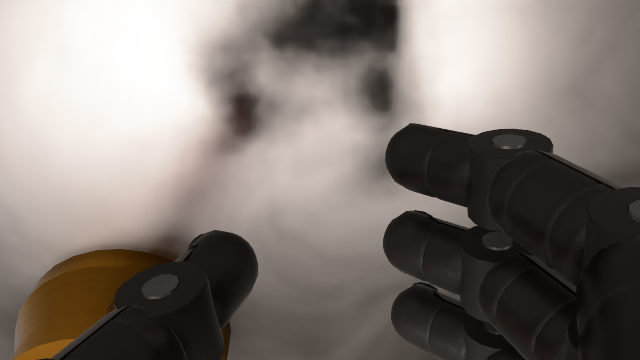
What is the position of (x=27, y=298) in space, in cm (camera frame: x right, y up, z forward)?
(-10.5, -4.3, 18.8)

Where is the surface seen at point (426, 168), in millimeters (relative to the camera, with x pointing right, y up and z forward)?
(23, 2, 112)

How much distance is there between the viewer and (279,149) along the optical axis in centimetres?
17.6

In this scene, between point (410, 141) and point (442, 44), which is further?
point (442, 44)

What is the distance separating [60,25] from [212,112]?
5.0cm

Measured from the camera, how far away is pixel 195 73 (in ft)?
0.531

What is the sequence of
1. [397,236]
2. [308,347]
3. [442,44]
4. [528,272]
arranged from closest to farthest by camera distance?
[528,272], [397,236], [442,44], [308,347]

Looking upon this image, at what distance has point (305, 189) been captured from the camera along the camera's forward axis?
18.4cm

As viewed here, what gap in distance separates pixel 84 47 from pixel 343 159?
3.46 inches

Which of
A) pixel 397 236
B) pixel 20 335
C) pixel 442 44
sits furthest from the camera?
pixel 20 335

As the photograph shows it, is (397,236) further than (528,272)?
Yes

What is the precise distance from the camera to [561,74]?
0.549ft

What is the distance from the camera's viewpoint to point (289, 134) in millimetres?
173

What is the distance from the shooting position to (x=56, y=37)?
155mm

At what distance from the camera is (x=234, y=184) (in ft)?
0.595

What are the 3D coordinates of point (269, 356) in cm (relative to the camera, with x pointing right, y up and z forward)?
(-2.2, -7.5, 22.3)

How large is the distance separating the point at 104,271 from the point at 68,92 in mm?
62

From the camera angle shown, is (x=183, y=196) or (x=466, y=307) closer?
(x=466, y=307)

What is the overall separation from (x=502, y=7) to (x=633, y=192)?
94mm

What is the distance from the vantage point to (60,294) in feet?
0.586

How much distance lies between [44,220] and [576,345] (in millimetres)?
172

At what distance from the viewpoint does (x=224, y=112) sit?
0.552 feet

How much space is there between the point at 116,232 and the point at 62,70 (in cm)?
6.0
